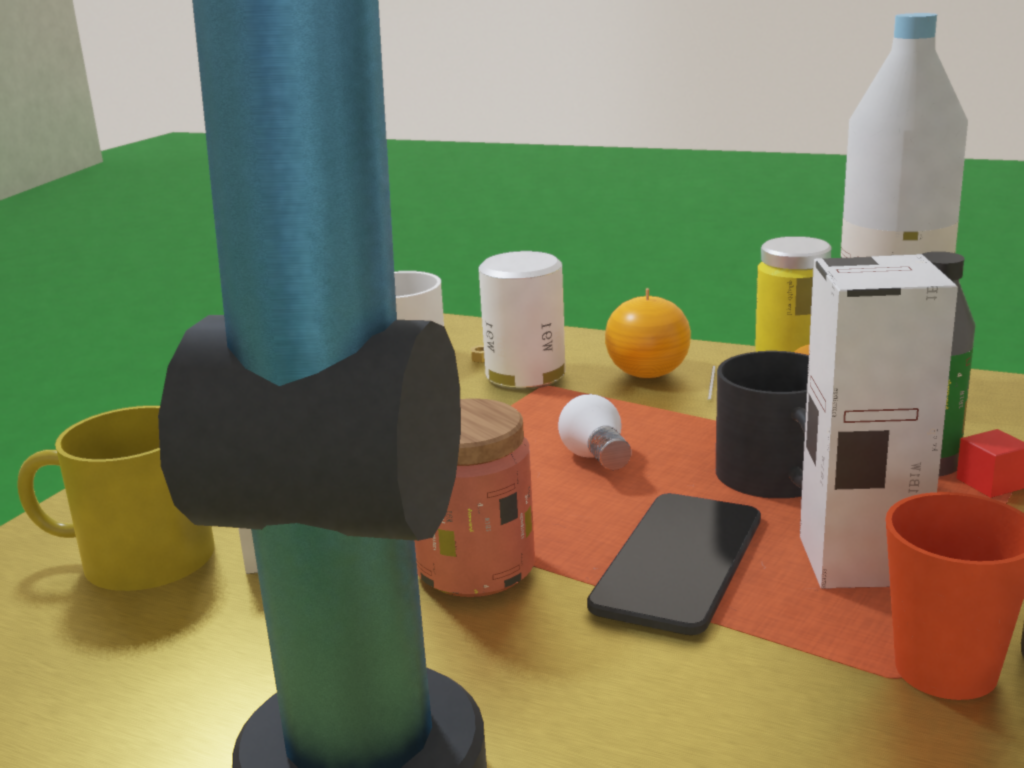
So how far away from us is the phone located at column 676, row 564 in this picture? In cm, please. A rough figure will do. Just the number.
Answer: 72
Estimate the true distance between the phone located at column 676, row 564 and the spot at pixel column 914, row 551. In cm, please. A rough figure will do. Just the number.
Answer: 18
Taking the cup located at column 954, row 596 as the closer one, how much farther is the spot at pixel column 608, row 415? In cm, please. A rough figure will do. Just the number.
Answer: 30
